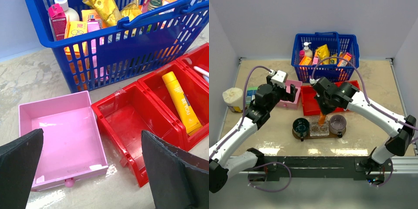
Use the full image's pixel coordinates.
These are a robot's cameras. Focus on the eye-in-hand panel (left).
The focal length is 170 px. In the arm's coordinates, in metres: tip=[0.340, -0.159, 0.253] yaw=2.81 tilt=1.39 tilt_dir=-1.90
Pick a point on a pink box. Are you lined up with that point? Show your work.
Pink box: pixel (63, 143)
Going straight down, the gripper lands at: (96, 171)
Gap right in the picture: about -0.077 m
Gap up in the picture: about 0.071 m
Picture right, in the arm's axes = (cos(yaw), sin(yaw)) = (cos(2.81), sin(2.81)) = (-0.946, 0.326)
Picture up, in the arm's axes = (-sin(yaw), cos(yaw)) = (-0.326, -0.946)
Move = gap right * picture right + gap up * picture up = -0.077 * (-0.946, 0.326) + 0.071 * (-0.326, -0.946) = (0.050, -0.092) m
Target = tip + move = (0.340, -0.159) + (0.050, -0.092) = (0.390, -0.251) m
Distance to move = sqrt(0.050^2 + (-0.092)^2) = 0.105 m
Lined up (within 0.02 m)? 0.105 >= 0.02, so no
